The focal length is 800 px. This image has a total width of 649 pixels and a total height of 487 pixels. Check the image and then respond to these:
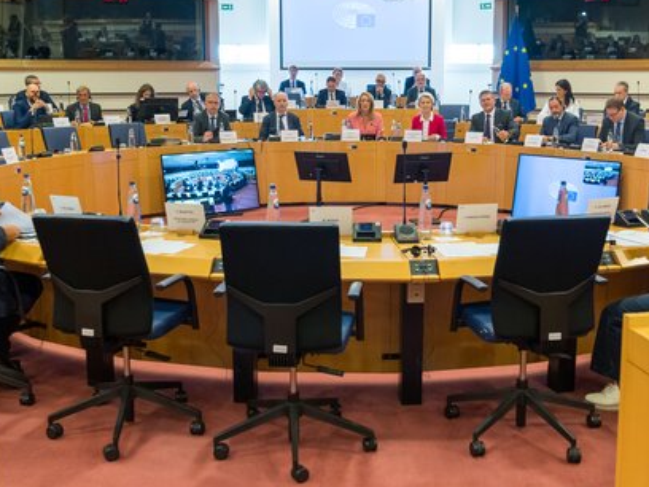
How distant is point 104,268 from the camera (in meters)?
3.52

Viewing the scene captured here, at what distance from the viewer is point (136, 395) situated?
3.89 metres

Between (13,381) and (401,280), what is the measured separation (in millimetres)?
2131

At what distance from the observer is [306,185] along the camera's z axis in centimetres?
888

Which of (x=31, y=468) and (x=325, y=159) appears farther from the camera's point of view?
(x=325, y=159)

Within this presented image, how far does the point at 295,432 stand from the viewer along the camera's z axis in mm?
3482

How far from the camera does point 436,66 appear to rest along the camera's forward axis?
51.1 ft

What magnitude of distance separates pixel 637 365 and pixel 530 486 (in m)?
1.07

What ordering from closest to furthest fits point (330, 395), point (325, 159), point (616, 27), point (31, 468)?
point (31, 468), point (330, 395), point (325, 159), point (616, 27)

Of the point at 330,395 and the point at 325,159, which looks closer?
the point at 330,395

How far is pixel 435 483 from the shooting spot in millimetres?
3324

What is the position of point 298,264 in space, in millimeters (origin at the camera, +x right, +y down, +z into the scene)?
(-105, 85, 3255)

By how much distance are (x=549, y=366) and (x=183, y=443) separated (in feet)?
6.47

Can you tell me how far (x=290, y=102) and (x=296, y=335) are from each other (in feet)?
33.4

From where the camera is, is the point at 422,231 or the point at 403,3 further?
the point at 403,3

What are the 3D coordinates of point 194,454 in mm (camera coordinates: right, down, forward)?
(-575, 934, 3618)

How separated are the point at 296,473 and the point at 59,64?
11.6m

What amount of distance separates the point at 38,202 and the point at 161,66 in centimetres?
782

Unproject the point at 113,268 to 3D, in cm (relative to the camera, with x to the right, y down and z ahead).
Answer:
(-92, 10, 351)

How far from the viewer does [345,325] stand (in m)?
3.60

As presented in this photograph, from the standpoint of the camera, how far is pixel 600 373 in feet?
13.2

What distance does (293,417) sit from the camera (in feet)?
11.7

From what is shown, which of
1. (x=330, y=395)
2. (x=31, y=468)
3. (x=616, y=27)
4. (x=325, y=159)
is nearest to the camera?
(x=31, y=468)
